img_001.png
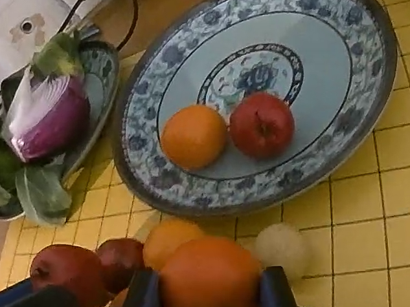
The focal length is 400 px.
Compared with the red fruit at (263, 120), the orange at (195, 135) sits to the left in the photo.
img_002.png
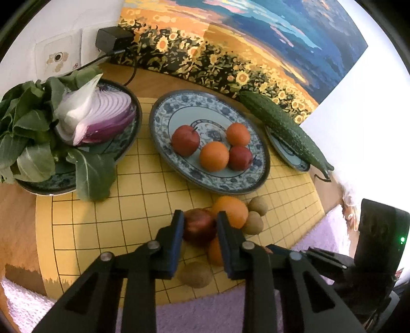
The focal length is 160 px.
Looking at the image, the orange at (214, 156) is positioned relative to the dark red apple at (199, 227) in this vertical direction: up.
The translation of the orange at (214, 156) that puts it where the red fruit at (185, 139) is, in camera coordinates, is 29 mm left, 17 mm up and 4 mm back.
